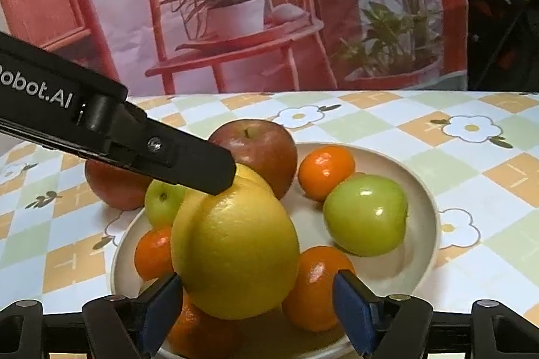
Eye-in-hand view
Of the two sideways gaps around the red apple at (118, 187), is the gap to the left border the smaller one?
Yes

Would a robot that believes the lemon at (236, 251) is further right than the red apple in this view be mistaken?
No

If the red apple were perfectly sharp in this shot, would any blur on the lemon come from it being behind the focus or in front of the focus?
In front of the focus

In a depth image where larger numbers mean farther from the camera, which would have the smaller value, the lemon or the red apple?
The lemon

